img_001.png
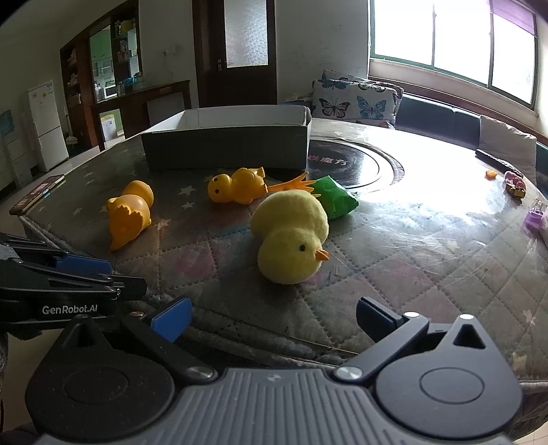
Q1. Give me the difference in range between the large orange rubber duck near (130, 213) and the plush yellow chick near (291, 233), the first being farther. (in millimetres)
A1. 43

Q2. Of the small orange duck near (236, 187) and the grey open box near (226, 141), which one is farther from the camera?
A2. grey open box

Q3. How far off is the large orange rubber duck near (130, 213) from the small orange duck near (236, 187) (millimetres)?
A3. 121

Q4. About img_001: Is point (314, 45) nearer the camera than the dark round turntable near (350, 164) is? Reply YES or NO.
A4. NO

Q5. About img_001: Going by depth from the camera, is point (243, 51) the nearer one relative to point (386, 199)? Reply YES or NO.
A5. NO

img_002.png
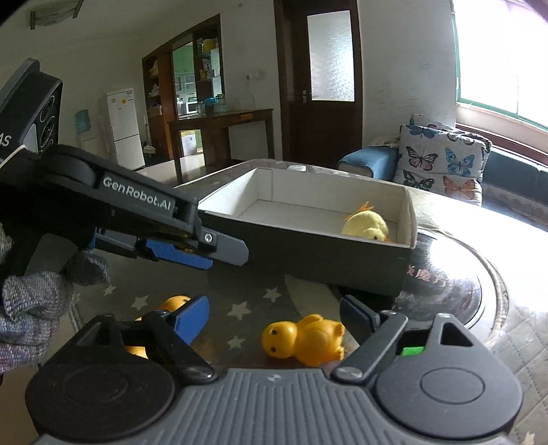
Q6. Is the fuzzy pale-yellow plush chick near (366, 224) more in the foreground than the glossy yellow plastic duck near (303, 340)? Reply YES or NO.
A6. NO

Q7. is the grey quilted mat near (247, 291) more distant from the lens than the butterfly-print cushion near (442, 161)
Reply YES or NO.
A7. NO

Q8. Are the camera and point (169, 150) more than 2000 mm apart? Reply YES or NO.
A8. YES

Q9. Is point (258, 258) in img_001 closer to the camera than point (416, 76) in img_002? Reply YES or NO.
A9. YES

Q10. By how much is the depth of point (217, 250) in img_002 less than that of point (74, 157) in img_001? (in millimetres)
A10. 2855

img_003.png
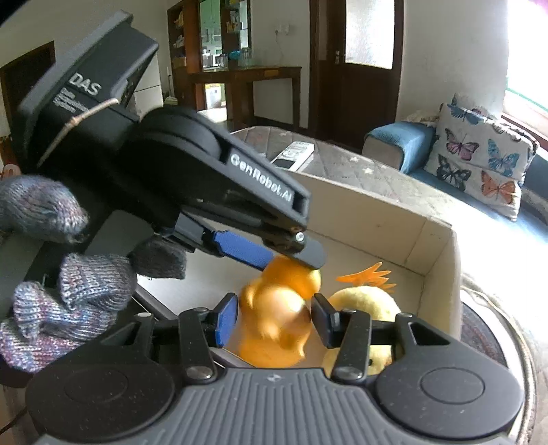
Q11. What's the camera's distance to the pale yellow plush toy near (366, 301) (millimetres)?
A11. 144

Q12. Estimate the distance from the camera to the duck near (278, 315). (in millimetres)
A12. 140

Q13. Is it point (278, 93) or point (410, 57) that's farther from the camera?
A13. point (278, 93)

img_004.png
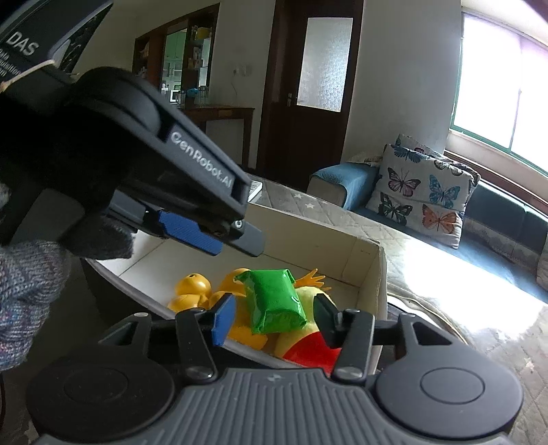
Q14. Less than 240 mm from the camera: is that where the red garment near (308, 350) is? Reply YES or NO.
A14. YES

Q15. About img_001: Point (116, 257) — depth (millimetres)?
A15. 228

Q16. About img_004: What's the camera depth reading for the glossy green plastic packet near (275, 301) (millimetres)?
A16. 176

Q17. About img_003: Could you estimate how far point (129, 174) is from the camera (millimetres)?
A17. 95

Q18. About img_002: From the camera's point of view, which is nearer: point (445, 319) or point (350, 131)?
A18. point (445, 319)

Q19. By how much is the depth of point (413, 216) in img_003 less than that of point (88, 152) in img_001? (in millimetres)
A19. 2795

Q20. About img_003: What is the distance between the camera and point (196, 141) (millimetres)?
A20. 86

